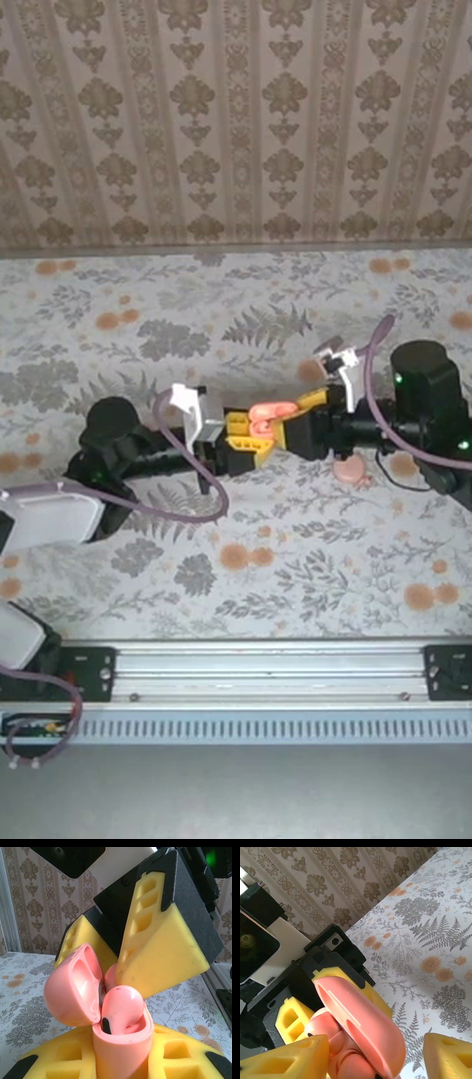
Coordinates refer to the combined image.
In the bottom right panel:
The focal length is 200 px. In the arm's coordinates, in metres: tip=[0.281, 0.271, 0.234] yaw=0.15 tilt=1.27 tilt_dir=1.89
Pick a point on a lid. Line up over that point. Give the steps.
Lid: at (362, 1018)
Going straight down, the gripper lands at: (376, 1042)
Offset right in the image ≈ 0.008 m (measured parallel to the ground, though from here the point appears left of the landing spot)
Offset up in the image ≈ -0.003 m
Image right, in the arm's axes = (cos(yaw), sin(yaw)) = (cos(0.15), sin(0.15)) = (0.989, 0.149)
Image up, in the arm's axes = (-sin(yaw), cos(yaw)) = (-0.149, 0.989)
Move = offset right × image right + offset up × image up = 0.008 × (0.989, 0.149) + (-0.003) × (-0.149, 0.989) = (0.008, -0.002) m
Target = tip + move = (0.281, 0.271) + (0.008, -0.002) = (0.289, 0.269) m
Distance to move = √(0.008² + (-0.002)²) = 0.008 m
Already lined up (within 0.02 m)? 0.008 < 0.02, so yes
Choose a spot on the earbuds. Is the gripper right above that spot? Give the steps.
Earbuds: at (324, 1031)
Going straight down, the gripper lands at: (376, 1042)
Offset right in the image ≈ -0.020 m
Offset up in the image ≈ 0.004 m
Image right, in the arm's axes = (cos(yaw), sin(yaw)) = (cos(0.15), sin(0.15)) = (0.989, 0.149)
Image up, in the arm's axes = (-sin(yaw), cos(yaw)) = (-0.149, 0.989)
Move = offset right × image right + offset up × image up = -0.020 × (0.989, 0.149) + 0.004 × (-0.149, 0.989) = (-0.020, 0.001) m
Target = tip + move = (0.281, 0.271) + (-0.020, 0.001) = (0.261, 0.272) m
Distance to move = √((-0.020)² + 0.001²) = 0.02002 m
Lined up (within 0.02 m)? 0.02002 ≥ 0.02, so no
